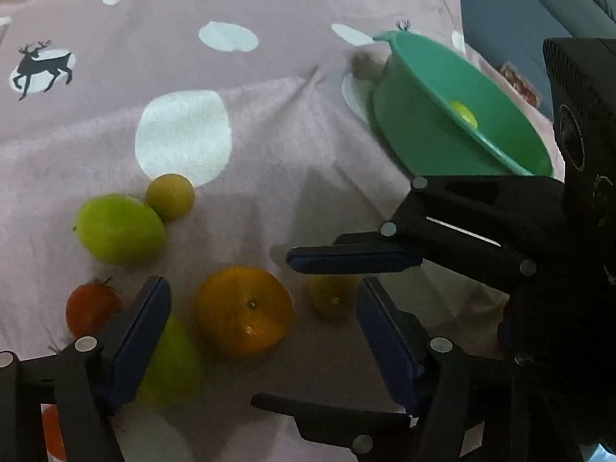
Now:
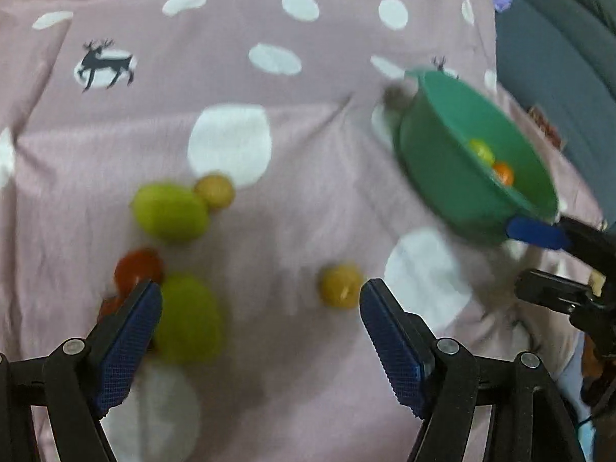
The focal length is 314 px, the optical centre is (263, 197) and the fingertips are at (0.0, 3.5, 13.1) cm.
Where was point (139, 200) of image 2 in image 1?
[86, 220]
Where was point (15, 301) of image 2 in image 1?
out of view
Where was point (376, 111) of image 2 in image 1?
[345, 82]
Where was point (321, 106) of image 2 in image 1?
[285, 82]
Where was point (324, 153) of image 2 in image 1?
[294, 135]
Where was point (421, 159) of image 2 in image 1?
[400, 129]
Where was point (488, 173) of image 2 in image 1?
[475, 137]
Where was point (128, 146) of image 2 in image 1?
[68, 157]
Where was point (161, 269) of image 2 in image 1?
[119, 299]
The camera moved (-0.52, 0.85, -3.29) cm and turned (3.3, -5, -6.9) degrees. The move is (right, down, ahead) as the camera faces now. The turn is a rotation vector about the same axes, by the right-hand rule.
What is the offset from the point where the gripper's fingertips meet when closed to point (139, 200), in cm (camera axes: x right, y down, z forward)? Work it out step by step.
Match in image 1: (86, 220)
Lens distortion: too large to triangulate
Estimated depth ≈ 17.2 cm
Right of the camera ≈ -7.1 cm
Down from the camera ≈ 0.2 cm
Offset = (right, down, depth) − fingertips = (-7.1, 0.2, 17.2) − (0.0, 3.5, 13.1) = (-7.1, -3.3, 4.1) cm
Would closing now pinch that exact spot? no
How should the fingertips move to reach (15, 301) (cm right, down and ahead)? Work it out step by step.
Match in image 1: out of view, so can't triangulate
Estimated depth ≈ 12.1 cm
Right of the camera ≈ -13.2 cm
Down from the camera ≈ 5.5 cm
Offset = (right, down, depth) − fingertips = (-13.2, 5.5, 12.1) − (0.0, 3.5, 13.1) = (-13.2, 2.0, -1.0) cm
Would closing now pinch that exact spot? no
